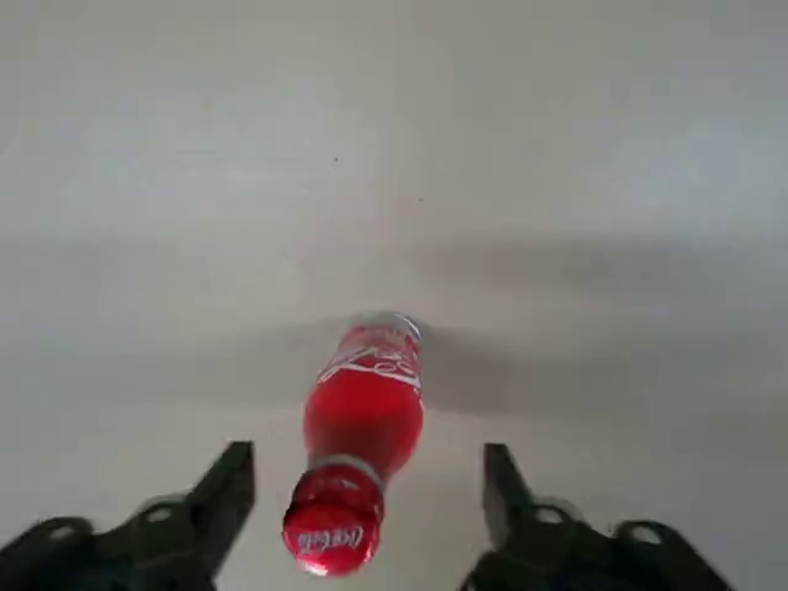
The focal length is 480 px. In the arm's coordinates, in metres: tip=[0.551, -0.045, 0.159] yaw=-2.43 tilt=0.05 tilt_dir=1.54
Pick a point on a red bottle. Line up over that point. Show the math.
Red bottle: at (365, 411)
Going straight down, the gripper lands at: (370, 457)
Offset right in the picture: about -0.005 m
Offset up in the picture: about 0.005 m
Picture right, in the arm's axes = (cos(yaw), sin(yaw)) = (cos(-2.43), sin(-2.43)) = (-0.757, -0.653)
Picture up, in the arm's axes = (-sin(yaw), cos(yaw)) = (0.653, -0.757)
Move = offset right * picture right + offset up * picture up = -0.005 * (-0.757, -0.653) + 0.005 * (0.653, -0.757) = (0.007, -0.001) m
Target = tip + move = (0.551, -0.045) + (0.007, -0.001) = (0.558, -0.046) m
Length of the move = sqrt(0.007^2 + (-0.001)^2) = 0.007 m
Lined up to begin with (within 0.02 m)? 0.007 < 0.02, so yes
